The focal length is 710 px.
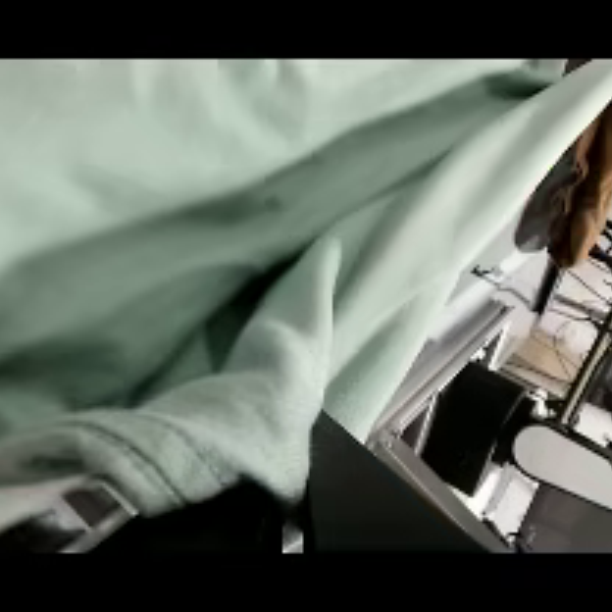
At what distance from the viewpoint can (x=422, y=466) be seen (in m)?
0.655

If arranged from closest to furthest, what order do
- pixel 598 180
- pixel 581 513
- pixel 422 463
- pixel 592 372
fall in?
pixel 422 463, pixel 598 180, pixel 581 513, pixel 592 372

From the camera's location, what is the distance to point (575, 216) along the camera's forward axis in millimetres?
947

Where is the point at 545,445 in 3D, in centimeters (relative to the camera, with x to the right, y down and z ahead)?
(25.1, 14.7, 74.3)

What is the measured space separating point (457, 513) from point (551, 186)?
1.457 feet

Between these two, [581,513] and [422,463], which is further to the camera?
[581,513]

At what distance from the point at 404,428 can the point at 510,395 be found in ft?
0.480

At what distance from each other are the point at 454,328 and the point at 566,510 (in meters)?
1.146

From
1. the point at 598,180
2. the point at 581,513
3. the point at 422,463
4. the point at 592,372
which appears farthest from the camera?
the point at 592,372

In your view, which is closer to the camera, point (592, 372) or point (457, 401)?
point (457, 401)

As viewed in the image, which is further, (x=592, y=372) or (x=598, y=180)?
(x=592, y=372)

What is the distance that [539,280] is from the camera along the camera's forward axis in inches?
42.88

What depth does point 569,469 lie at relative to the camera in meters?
0.737

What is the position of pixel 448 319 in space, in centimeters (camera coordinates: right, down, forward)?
(14.9, 1.4, 74.1)

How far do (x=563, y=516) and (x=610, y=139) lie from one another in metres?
1.140

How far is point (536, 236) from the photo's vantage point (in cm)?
92.0

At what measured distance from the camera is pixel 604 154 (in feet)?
2.913

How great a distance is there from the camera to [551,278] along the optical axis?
1154mm

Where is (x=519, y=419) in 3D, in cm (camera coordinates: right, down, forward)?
(22.9, 12.2, 76.2)

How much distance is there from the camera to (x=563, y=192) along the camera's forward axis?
913 millimetres

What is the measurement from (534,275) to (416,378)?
1.227ft

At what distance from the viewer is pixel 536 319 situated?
1244 mm

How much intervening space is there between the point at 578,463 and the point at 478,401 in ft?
0.387
